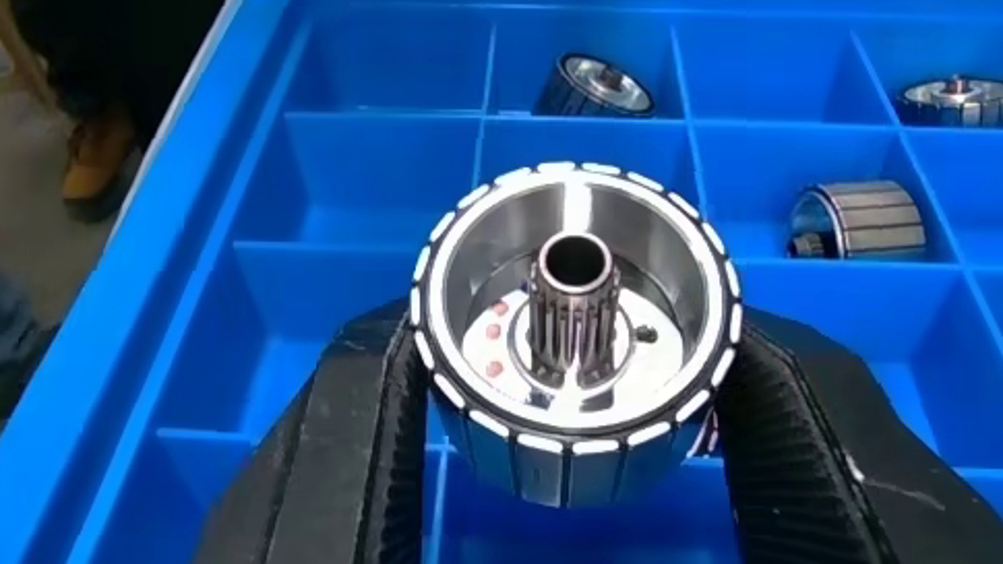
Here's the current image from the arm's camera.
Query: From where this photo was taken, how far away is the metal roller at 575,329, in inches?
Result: 3.2 inches.
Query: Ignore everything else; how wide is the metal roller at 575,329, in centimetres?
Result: 3.3 centimetres.
